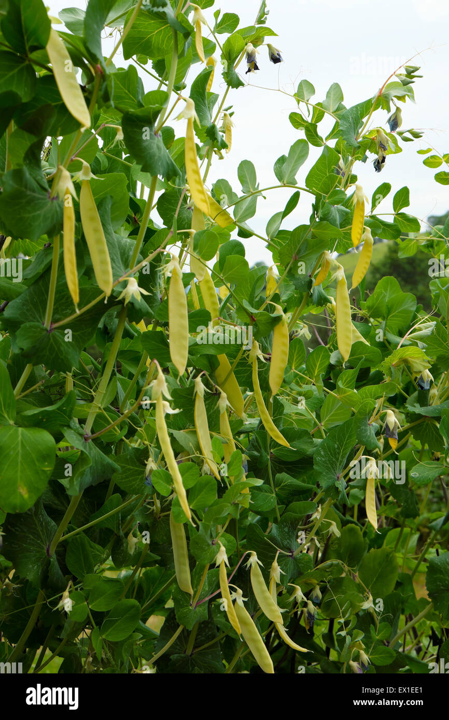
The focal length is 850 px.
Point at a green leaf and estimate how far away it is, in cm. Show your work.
Position in the image: (147, 143)
Edge pixels: (129, 113), (167, 179)
Span in pixels = sqrt((167 - 129)^2 + (179 - 113)^2) = 76 px
Real span ≈ 4.8 cm
Distance from the camera = focal length * real span / span in pixels = 850 * 4.8 / 76 = 53.7 cm
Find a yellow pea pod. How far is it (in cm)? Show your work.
Position in the image: (170, 456)
Edge pixels: (158, 396), (190, 520)
Span in pixels = sqrt((190 - 158)^2 + (520 - 396)^2) = 128 px
Real span ≈ 7.8 cm
Distance from the camera = focal length * real span / span in pixels = 850 * 7.8 / 128 = 51.8 cm
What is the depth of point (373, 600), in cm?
79.8
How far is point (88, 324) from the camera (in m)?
0.57
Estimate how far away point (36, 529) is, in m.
0.64
